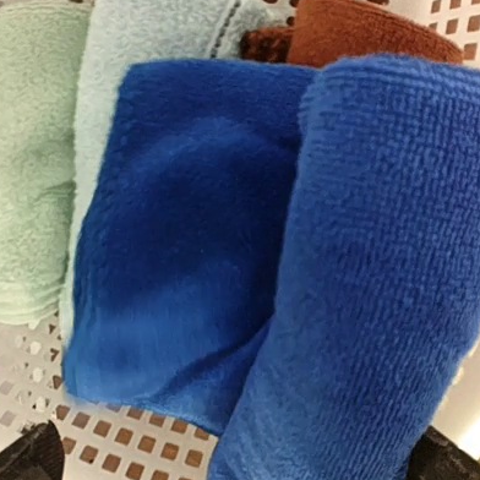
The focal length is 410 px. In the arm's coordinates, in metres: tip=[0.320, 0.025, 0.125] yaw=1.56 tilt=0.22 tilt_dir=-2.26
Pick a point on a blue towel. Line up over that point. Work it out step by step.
Blue towel: pixel (423, 156)
Going straight down, the gripper lands at: (232, 455)
Offset right in the picture ~ 0.031 m
Offset up in the picture ~ 0.073 m
Picture right, in the arm's axes = (cos(yaw), sin(yaw)) = (cos(1.56), sin(1.56)) = (0.011, 1.000)
Picture up, in the arm's axes = (-sin(yaw), cos(yaw)) = (-1.000, 0.011)
Move = offset right * picture right + offset up * picture up = 0.031 * (0.011, 1.000) + 0.073 * (-1.000, 0.011) = (-0.073, 0.032) m
Goal = tip + move = (0.320, 0.025) + (-0.073, 0.032) = (0.247, 0.057) m
Distance to move = sqrt((-0.073)**2 + 0.032**2) = 0.080 m
Lined up already (within 0.02 m)? 0.080 >= 0.02, so no
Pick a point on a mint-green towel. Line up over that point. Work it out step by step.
Mint-green towel: pixel (28, 42)
Going straight down, the gripper lands at: (232, 455)
Offset right in the picture ~ -0.087 m
Offset up in the picture ~ 0.112 m
Picture right, in the arm's axes = (cos(yaw), sin(yaw)) = (cos(1.56), sin(1.56)) = (0.011, 1.000)
Picture up, in the arm's axes = (-sin(yaw), cos(yaw)) = (-1.000, 0.011)
Move = offset right * picture right + offset up * picture up = -0.087 * (0.011, 1.000) + 0.112 * (-1.000, 0.011) = (-0.113, -0.086) m
Goal = tip + move = (0.320, 0.025) + (-0.113, -0.086) = (0.207, -0.061) m
Distance to move = sqrt((-0.113)**2 + (-0.086)**2) = 0.142 m
Lined up already (within 0.02 m)? 0.142 >= 0.02, so no
